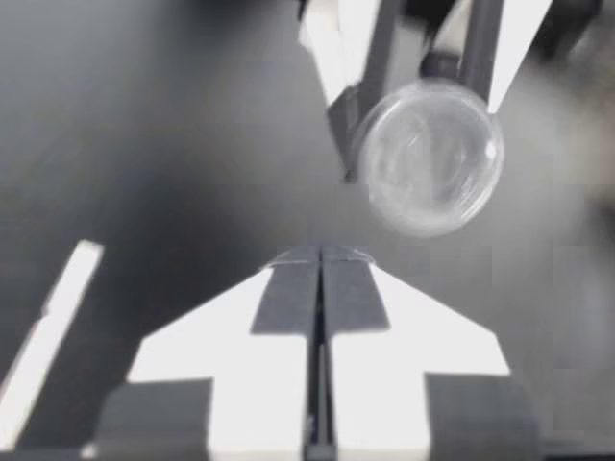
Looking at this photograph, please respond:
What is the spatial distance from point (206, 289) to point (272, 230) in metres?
0.05

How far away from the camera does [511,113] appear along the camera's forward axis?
1.622 feet

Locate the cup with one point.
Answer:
(428, 157)

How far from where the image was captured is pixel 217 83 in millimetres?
336

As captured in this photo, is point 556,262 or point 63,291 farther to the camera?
point 556,262

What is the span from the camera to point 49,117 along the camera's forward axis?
26.8cm

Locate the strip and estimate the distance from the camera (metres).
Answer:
(48, 331), 0.217 metres

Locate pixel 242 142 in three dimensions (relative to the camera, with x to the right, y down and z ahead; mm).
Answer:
(-44, -44, 321)

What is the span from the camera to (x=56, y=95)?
27.6 centimetres

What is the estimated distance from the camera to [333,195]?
0.34m

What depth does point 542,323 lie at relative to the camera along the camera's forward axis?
368 mm

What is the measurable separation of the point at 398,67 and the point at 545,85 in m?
0.19

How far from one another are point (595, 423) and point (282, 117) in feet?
0.80

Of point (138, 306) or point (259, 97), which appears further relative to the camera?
point (259, 97)

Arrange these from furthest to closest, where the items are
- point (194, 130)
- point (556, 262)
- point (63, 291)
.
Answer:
point (556, 262) → point (194, 130) → point (63, 291)

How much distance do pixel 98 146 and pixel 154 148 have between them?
2.6 centimetres

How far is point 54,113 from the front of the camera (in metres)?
0.27

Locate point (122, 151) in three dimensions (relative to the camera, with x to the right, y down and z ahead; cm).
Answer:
(-9.3, -3.5, 27.9)

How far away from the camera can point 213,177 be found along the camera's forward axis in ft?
0.98
